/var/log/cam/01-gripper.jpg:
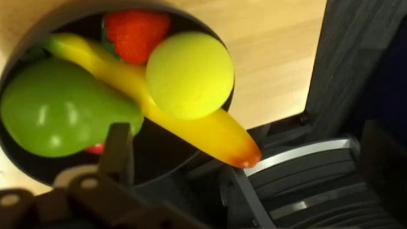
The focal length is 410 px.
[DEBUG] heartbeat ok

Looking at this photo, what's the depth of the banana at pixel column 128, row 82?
Approx. 30.3 cm.
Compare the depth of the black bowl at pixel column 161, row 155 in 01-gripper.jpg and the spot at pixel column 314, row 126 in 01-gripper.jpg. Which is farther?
The spot at pixel column 314, row 126 in 01-gripper.jpg.
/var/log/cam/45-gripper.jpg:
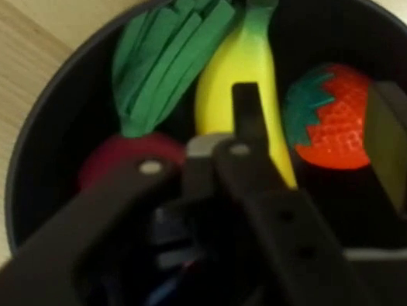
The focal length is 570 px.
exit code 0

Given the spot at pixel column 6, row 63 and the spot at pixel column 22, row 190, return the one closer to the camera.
The spot at pixel column 22, row 190.
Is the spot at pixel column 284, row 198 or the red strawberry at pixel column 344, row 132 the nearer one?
The spot at pixel column 284, row 198.
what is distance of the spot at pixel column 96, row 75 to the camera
Approx. 21.3 cm.
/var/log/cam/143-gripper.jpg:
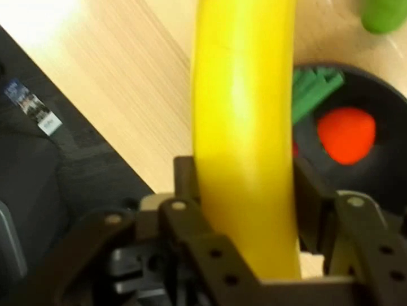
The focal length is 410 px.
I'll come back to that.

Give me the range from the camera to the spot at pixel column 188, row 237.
Approx. 10.1 cm.
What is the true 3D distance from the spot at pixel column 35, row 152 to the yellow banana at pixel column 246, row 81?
Approx. 140.1 cm.
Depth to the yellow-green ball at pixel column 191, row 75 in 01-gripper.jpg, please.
Approx. 28.1 cm.
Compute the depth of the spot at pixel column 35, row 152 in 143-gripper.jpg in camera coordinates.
Approx. 140.9 cm.
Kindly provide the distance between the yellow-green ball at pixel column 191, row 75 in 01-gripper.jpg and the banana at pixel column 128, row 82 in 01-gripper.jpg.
Approx. 5.2 cm.
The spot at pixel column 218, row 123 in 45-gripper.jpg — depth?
Approx. 22.1 cm.
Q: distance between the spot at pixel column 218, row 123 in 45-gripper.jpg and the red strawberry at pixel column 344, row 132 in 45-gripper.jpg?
Approx. 5.0 cm.
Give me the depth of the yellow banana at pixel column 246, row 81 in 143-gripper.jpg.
Approx. 14.2 cm.
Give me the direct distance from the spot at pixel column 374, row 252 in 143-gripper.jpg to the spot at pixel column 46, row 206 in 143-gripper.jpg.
Approx. 145.0 cm.
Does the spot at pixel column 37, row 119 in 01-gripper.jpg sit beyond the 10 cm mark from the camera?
Yes.
